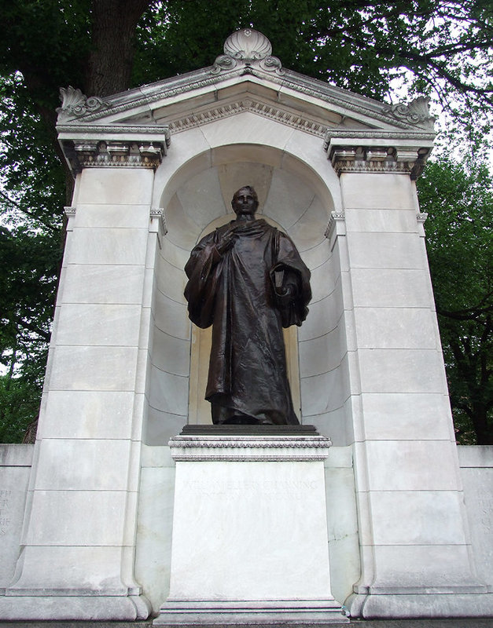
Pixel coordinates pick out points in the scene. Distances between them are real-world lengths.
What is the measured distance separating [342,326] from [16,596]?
4.86 metres

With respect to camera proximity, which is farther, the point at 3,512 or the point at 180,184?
the point at 180,184

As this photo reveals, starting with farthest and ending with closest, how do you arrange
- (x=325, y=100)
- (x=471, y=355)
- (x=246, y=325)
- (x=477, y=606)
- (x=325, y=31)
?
(x=471, y=355)
(x=325, y=31)
(x=325, y=100)
(x=246, y=325)
(x=477, y=606)

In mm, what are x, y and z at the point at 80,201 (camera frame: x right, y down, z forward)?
(-2336, -1589, 7949)

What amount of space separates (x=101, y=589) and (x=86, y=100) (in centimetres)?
673

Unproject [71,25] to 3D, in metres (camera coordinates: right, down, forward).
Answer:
(-3.89, -6.44, 12.59)

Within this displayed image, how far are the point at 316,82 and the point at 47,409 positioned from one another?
632cm

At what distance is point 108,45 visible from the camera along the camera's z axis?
1246 cm

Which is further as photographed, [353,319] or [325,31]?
[325,31]

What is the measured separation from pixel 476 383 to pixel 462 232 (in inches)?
186

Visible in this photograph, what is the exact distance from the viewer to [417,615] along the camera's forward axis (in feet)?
17.9

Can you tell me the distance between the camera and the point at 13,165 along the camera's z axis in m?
15.3

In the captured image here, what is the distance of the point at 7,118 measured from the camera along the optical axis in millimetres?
14445

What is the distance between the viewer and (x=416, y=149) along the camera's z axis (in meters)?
8.30

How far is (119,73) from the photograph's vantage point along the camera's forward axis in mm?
12227

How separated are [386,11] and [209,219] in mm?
8786

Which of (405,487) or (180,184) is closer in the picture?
(405,487)

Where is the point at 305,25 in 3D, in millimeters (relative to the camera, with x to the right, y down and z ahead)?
(1391, -6814, 13312)

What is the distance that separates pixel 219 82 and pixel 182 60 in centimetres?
488

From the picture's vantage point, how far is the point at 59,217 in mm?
17406

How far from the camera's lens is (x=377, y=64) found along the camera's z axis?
1356 centimetres

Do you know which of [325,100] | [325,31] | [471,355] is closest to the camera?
[325,100]

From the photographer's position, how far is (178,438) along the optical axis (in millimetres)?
6055
